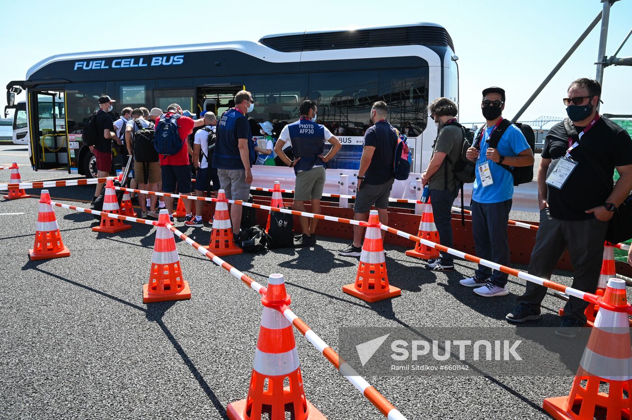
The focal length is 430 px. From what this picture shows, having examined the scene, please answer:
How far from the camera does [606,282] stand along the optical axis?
412 cm

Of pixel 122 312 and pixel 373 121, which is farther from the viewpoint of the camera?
pixel 373 121

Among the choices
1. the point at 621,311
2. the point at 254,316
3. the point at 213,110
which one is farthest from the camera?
the point at 213,110

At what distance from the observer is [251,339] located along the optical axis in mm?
3471

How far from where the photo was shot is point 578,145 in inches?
132

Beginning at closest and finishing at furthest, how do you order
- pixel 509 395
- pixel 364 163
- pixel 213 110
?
pixel 509 395, pixel 364 163, pixel 213 110

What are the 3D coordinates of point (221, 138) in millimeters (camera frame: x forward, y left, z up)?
(6344, 1408, 1069)

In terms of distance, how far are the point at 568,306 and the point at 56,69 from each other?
1390 cm

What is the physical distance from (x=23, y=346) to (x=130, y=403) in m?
1.36

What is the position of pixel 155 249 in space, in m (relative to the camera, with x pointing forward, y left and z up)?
(4.39, 1.66, -0.41)

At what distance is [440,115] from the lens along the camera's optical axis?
507cm

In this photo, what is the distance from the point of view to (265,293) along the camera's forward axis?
2283 millimetres

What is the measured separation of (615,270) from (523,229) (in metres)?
1.13

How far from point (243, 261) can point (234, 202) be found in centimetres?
104

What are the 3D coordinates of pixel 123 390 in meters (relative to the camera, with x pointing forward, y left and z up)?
(2.74, 1.24, -1.16)

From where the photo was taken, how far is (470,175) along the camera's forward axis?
16.3ft

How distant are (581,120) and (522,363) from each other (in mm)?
1928

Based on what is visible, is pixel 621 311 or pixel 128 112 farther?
pixel 128 112

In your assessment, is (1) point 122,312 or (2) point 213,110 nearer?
(1) point 122,312

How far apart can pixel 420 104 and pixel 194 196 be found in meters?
4.97

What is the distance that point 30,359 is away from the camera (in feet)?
10.2

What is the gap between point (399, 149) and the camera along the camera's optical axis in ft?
18.8

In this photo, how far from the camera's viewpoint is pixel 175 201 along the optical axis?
31.1ft
